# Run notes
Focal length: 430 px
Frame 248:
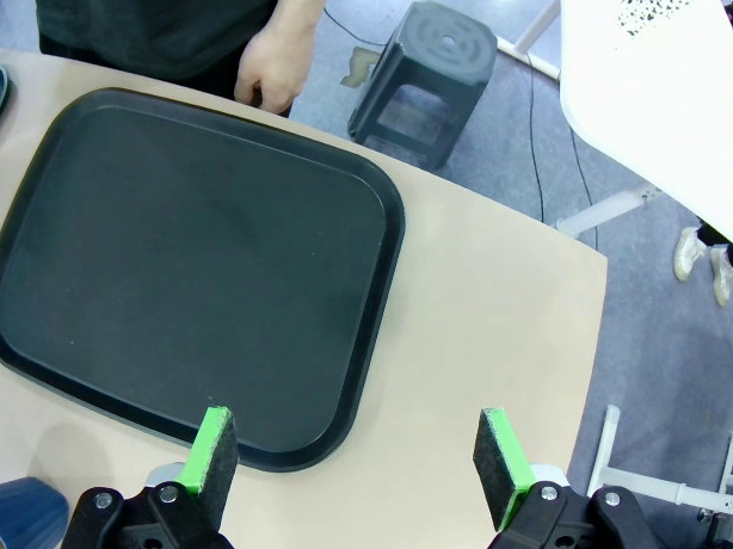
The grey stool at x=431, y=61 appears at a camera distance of 0.979m.
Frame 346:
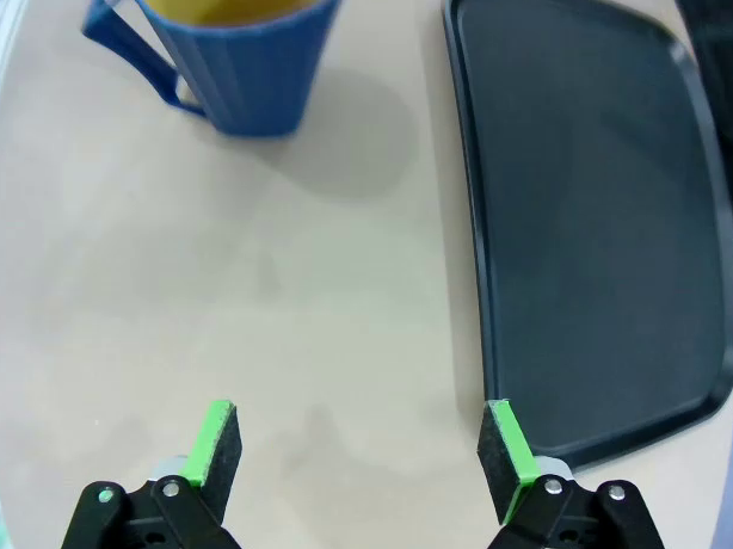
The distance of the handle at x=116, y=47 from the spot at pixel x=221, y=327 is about 0.150m.
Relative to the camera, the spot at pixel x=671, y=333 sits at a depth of 0.268m.
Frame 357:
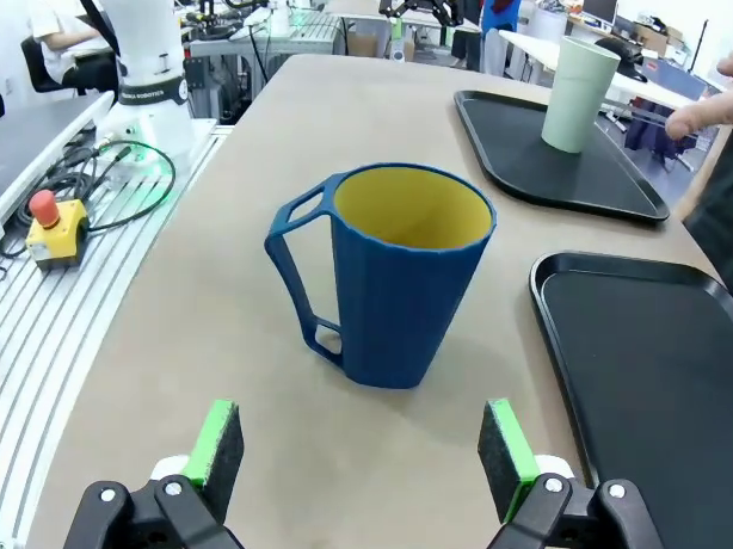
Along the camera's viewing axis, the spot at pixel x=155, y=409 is 0.229m out.
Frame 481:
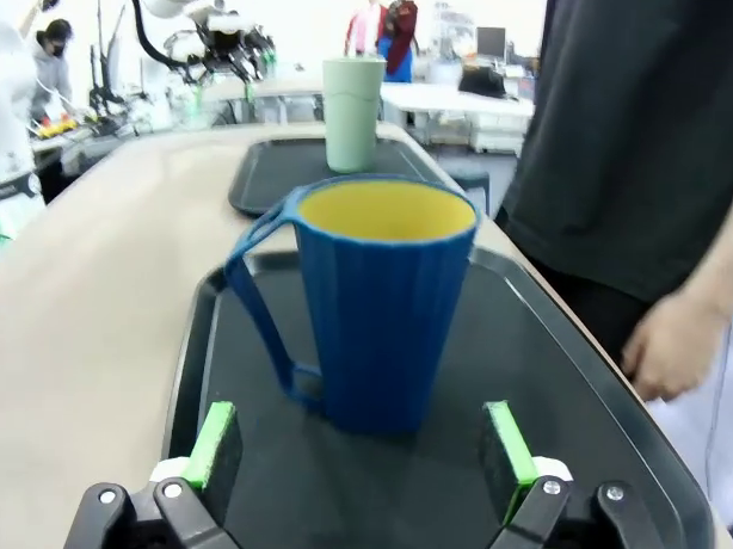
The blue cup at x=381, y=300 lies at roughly 0.161m from the camera.
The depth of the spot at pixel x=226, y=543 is 0.068m.
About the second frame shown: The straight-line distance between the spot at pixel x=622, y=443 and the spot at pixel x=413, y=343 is 0.171m.
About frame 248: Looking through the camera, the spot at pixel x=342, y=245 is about 0.357m away.
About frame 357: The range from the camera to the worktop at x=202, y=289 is 0.306m.
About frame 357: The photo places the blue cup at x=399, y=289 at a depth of 0.187m.
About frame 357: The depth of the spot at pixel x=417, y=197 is 0.234m.
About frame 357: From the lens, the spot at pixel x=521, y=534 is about 0.073m away.
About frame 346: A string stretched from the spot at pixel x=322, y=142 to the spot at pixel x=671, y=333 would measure 0.283m.
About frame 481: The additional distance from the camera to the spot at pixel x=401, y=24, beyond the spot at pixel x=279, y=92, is 1.655m.
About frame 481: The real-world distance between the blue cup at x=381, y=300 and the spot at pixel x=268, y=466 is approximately 0.110m.
